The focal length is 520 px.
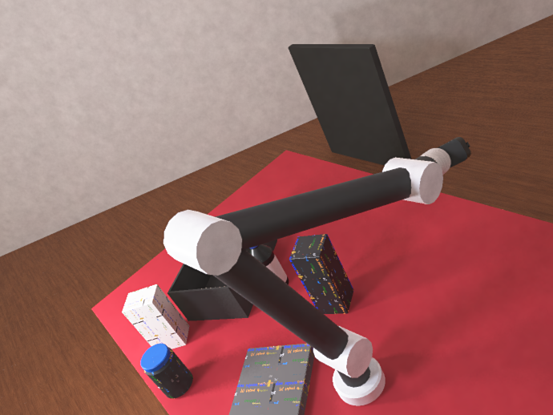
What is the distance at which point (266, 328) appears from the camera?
1328 millimetres

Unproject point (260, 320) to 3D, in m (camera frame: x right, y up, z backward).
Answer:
(-0.041, -0.298, -1.356)

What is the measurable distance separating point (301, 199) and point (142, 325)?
28.87 inches

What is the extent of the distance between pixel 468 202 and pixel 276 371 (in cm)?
67.4

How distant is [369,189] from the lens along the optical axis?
0.90 m

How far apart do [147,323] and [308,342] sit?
578mm

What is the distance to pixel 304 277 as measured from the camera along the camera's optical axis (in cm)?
121.2

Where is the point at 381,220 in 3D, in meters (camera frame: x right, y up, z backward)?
(0.297, -0.038, -1.471)

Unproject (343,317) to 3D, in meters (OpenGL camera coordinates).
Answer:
(0.162, -0.266, -1.250)

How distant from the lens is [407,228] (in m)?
1.40

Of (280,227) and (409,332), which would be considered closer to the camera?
(280,227)

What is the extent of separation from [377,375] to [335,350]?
145 mm

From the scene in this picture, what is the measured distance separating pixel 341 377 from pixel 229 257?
0.46 metres

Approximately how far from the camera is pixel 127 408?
7.713ft

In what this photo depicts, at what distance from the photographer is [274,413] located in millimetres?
1085

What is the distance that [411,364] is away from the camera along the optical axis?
3.535ft

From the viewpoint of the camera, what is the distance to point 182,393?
125.7 centimetres

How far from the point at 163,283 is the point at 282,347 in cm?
60.0

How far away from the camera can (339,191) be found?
86.9 centimetres
